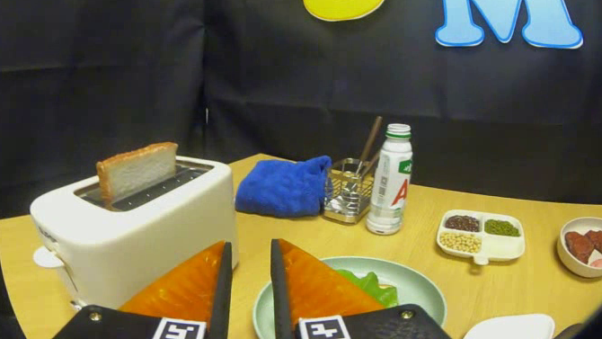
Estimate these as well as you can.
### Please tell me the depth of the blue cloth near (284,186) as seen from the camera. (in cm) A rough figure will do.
57 cm.

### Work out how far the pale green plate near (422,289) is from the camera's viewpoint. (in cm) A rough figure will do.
32 cm.

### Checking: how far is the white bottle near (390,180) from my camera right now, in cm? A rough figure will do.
46 cm.

